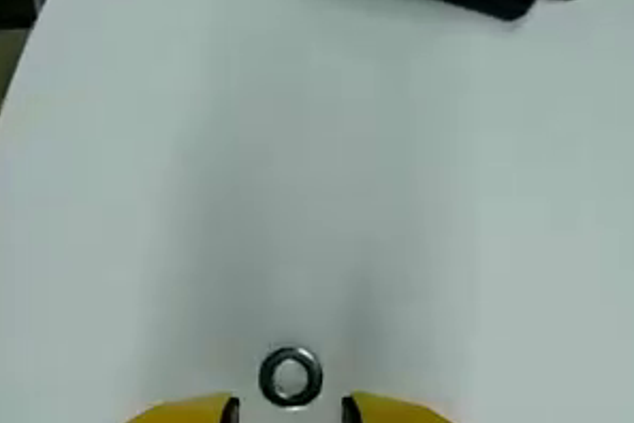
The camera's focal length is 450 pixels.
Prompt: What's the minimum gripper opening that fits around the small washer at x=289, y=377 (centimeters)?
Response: 1.9 centimeters

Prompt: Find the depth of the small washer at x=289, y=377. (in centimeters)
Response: 13.3 centimeters

